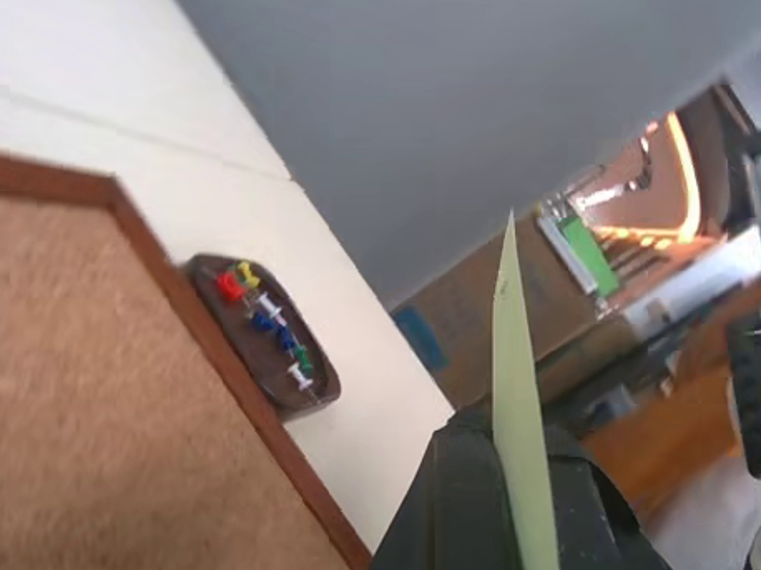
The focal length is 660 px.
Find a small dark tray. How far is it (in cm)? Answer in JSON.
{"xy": [261, 336], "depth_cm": 32.9}
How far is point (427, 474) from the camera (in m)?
0.074
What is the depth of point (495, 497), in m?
0.069
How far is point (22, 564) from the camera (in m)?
0.152
